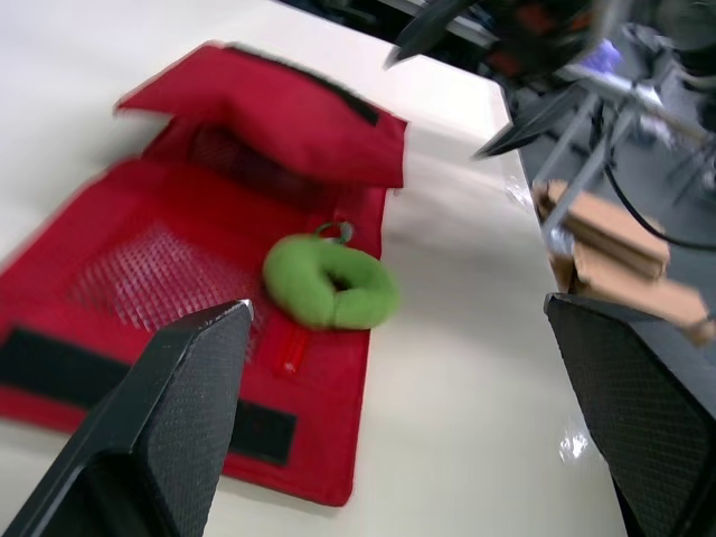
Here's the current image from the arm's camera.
i need the depth for the spot at pixel (371, 180)
[centimetres]
26.9
What's the distance between the spot at pixel (614, 396) and the spot at pixel (241, 286)? [centimetres]
17.7
What distance separates the spot at pixel (121, 276) from the camera? [centimetres]
20.2
Estimate how far from the lens the spot at pixel (614, 396) is. [centimetres]
7.7
Seen from the camera, which is farther off, the spot at pixel (241, 286) or the spot at pixel (639, 384)?
spot at pixel (241, 286)
Could you estimate how far the spot at pixel (171, 121) is from the camera? [centimetres]
29.7
